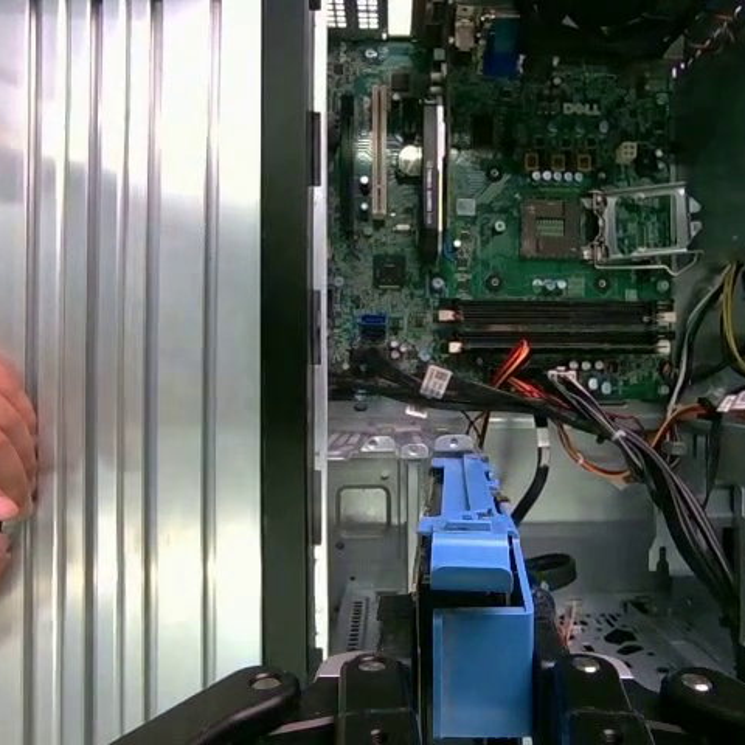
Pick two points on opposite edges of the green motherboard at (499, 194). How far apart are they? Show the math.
Real size ≈ 20.4 cm
Edge pixels: (493, 364), (505, 57)
Size in the image = √((505 − 493)² + (364 − 57)²) = 307 px
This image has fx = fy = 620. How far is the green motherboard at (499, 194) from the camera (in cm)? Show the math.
Depth = focal length × real size ÷ size in the image = 620 × 20.4 ÷ 307 = 41.2 cm
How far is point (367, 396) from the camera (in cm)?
41.2
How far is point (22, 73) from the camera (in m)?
0.414
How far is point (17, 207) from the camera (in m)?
0.413
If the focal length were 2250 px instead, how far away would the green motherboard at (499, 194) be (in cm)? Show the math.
Depth = focal length × real size ÷ size in the image = 2250 × 20.4 ÷ 307 = 149.5 cm
